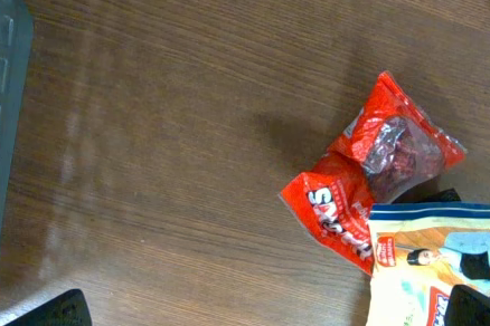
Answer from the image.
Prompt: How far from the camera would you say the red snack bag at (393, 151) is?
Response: 30.9 cm.

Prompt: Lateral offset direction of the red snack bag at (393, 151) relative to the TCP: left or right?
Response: Right.

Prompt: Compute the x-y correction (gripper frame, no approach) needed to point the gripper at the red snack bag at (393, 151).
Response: 10.5 cm right and 4.2 cm down.

